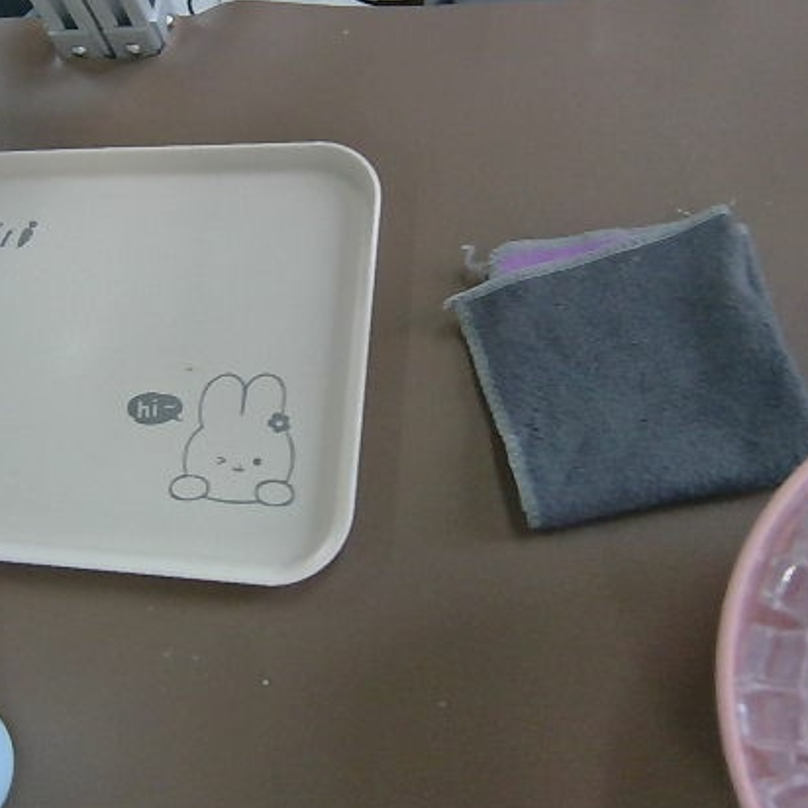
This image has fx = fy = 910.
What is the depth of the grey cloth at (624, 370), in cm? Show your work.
Physical span ≈ 12.5 cm
Opposite edges: (494, 419), (774, 316)
Span in pixels = √((774 − 494)² + (419 − 316)²) = 298 px
Depth = focal length × physical span ÷ span in pixels = 910 × 12.5 ÷ 298 = 38.2 cm
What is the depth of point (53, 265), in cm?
48.9
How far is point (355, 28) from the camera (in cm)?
50.0
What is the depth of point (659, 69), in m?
0.451
